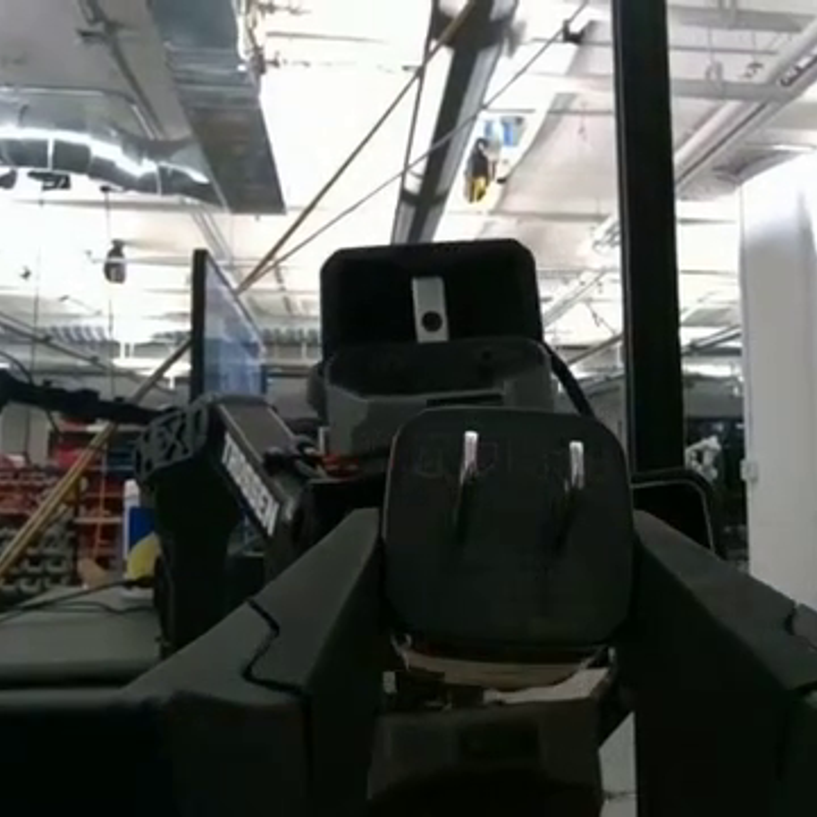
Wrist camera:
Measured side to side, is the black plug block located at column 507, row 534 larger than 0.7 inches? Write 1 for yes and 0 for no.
1
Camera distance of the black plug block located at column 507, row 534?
Roughly 9.2 centimeters.
